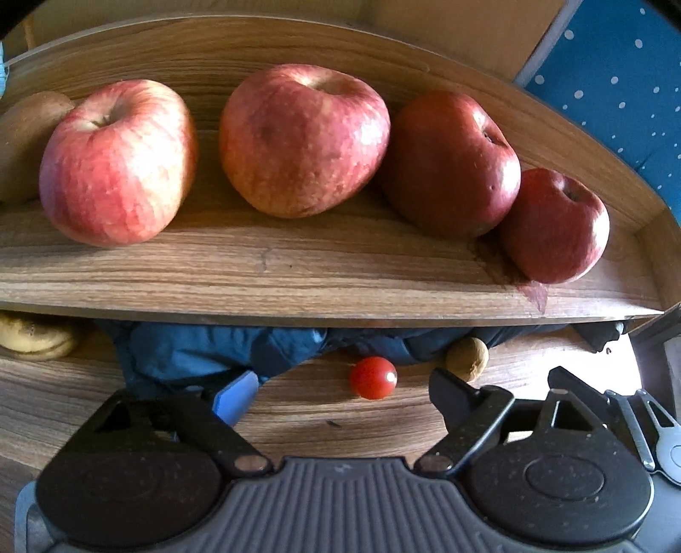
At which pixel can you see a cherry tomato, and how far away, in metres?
(373,377), 0.162 metres

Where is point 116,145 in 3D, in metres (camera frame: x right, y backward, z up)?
(-0.067, -0.067, 0.044)

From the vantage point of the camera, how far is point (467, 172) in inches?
4.36

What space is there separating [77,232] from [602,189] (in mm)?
343

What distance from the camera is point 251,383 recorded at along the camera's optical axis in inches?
5.23

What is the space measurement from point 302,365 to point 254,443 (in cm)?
5.1

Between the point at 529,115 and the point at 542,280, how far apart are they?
10.0 centimetres

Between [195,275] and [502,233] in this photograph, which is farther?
[502,233]

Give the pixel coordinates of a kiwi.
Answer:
[30,128]

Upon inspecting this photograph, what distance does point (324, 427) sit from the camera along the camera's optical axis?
0.159 m

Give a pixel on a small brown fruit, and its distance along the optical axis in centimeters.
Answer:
(467, 358), 17.6 centimeters

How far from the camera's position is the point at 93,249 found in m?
0.099

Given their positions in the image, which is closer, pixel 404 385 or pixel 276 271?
pixel 276 271

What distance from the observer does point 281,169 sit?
0.311ft

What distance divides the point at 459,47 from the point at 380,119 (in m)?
0.085

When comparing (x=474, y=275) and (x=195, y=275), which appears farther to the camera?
(x=474, y=275)

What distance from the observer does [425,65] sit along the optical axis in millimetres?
119

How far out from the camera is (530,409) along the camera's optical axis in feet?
0.260

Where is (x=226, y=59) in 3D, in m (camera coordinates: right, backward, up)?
(-0.052, -0.104, 0.104)

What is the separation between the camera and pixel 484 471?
54 mm
